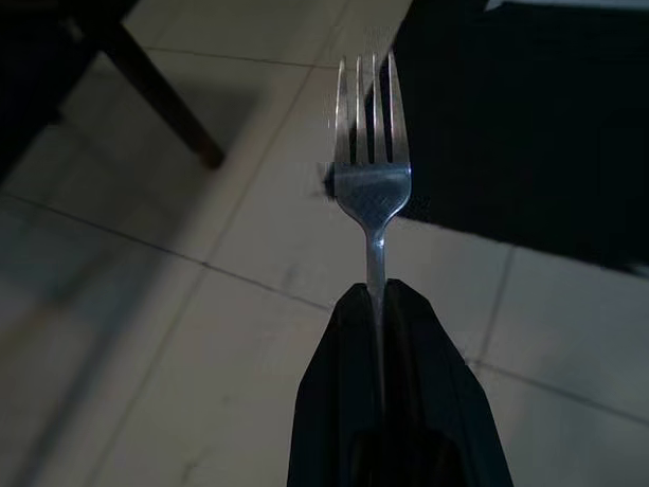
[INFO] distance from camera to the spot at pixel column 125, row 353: 33.1 in
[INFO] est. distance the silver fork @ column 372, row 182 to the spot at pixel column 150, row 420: 31.2 in
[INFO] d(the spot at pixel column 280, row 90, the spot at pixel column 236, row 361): 24.4 in
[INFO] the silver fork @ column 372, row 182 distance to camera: 4.9 in
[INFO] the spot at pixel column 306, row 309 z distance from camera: 30.1 in
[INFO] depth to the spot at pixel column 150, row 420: 30.3 in
